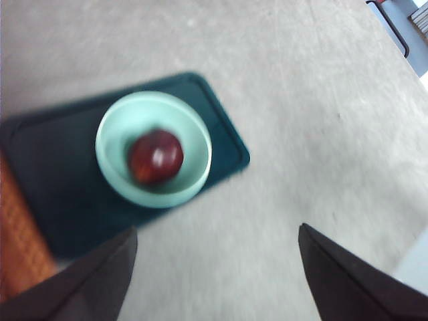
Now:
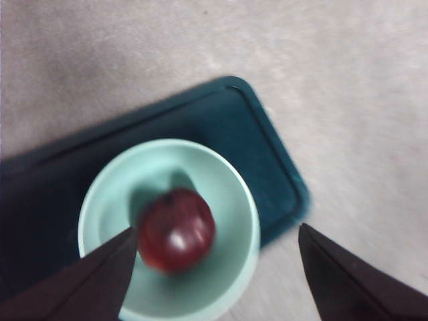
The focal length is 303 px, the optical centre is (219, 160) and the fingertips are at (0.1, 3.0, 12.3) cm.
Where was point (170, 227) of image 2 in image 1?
[156, 146]
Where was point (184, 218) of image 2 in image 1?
[163, 143]
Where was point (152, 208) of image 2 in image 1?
[141, 139]
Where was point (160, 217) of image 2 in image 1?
[148, 141]
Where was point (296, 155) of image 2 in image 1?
[239, 127]
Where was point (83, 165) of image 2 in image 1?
[90, 118]
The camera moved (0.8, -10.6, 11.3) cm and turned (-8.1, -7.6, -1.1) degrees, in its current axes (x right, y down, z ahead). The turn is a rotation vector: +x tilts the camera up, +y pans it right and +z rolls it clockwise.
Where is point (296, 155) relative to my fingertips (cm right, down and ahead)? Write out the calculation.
In image 1: (239, 127)
Lens distortion: small
Corrected for the turn = (239, 127) rotated by (8.1, 7.6, 1.1) degrees = (282, 82)
Disparity in y = 82 - 155 = -73 px
Pixels from centre = 82 - 160 = -78 px
Depth = (focal length × move down - pixels from centre × move ahead) / disparity = (303 × (-10.6) - (-78) × 11.3) / (-73) = (-3211.8 - (-881.4)) / (-73) = -2330.4 / (-73) = 31.9 cm
Right of the camera = (x - centre x) × depth / focal length = (296 - 219) × 31.9 / 303 = 8.1 cm
Down from the camera = (y - centre y) × depth / focal length = (155 - 160) × 31.9 / 303 = -0.5 cm
Offset = (right, down, depth) - fingertips = (8.1, -0.5, 31.9) - (0.1, 3.0, 12.3) = (8.0, -3.5, 19.6) cm
Between the fingers? no
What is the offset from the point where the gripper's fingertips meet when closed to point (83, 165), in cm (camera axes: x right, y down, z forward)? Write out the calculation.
In image 1: (90, 118)
Lens distortion: small
Corrected for the turn = (90, 118) rotated by (8.1, 7.6, 1.1) degrees = (133, 74)
Disparity in y = 74 - 165 = -91 px
Pixels from centre = 74 - 160 = -86 px
Depth = (focal length × move down - pixels from centre × move ahead) / disparity = (303 × (-10.6) - (-86) × 11.3) / (-91) = (-3211.8 - (-971.8)) / (-91) = -2240 / (-91) = 24.6 cm
Right of the camera = (x - centre x) × depth / focal length = (83 - 219) × 24.6 / 303 = -11.0 cm
Down from the camera = (y - centre y) × depth / focal length = (165 - 160) × 24.6 / 303 = 0.4 cm
Offset = (right, down, depth) - fingertips = (-11.0, 0.4, 24.6) - (0.1, 3.0, 12.3) = (-11.1, -2.6, 12.3) cm
Between the fingers? no
